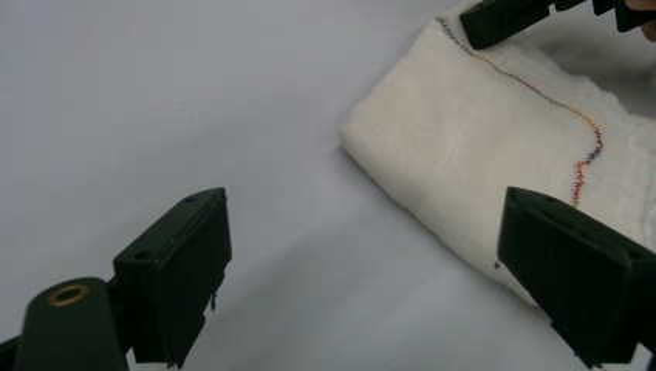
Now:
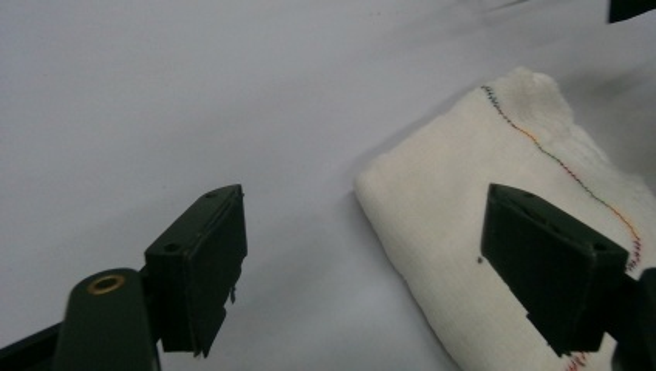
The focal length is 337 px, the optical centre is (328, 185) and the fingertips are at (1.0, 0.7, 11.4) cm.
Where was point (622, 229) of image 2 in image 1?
[583, 125]
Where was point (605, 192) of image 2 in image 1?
[562, 96]
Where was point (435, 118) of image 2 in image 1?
[398, 61]
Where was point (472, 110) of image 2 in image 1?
[431, 46]
